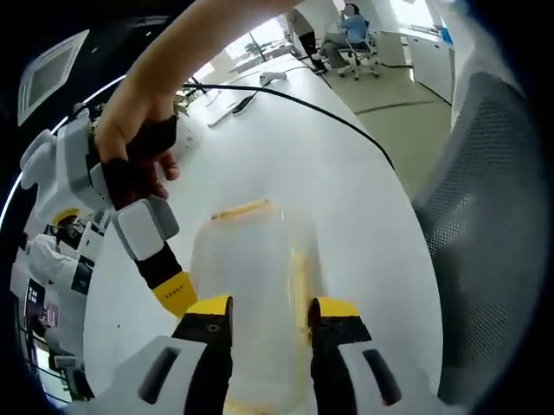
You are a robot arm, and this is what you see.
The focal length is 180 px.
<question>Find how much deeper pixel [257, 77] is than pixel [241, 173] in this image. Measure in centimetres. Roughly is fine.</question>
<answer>About 50 cm</answer>
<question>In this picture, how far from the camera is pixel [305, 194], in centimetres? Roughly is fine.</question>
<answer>About 24 cm</answer>
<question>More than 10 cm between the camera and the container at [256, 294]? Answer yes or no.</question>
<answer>Yes</answer>
